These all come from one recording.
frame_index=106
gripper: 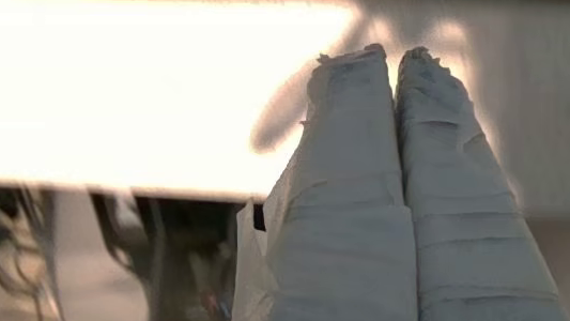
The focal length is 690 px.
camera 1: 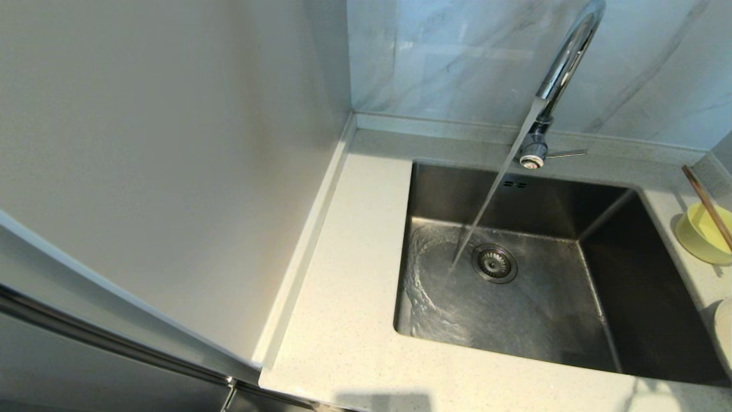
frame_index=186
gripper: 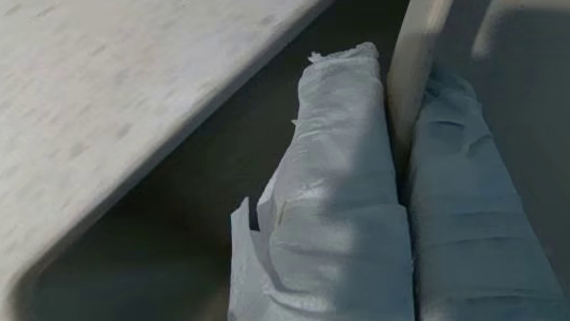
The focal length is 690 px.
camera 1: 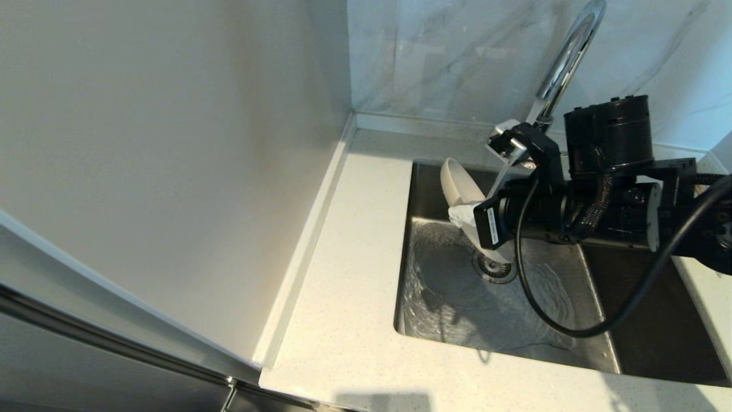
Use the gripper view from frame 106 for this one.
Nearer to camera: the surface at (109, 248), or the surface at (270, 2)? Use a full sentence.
Between the surface at (109, 248) and the surface at (270, 2), the one that comes first in depth is the surface at (270, 2).

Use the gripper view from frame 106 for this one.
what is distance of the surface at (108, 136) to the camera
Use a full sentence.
The range from the camera to the surface at (108, 136) is 33.9 centimeters.

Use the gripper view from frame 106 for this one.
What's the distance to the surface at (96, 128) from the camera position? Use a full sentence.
From the lens, the surface at (96, 128) is about 33.8 centimeters away.

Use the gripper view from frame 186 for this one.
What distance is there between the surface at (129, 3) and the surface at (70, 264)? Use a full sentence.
As the crow flies, the surface at (129, 3) to the surface at (70, 264) is 10.5 centimeters.

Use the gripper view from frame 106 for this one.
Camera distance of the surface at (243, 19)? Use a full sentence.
The distance from the camera to the surface at (243, 19) is 31.2 centimeters.

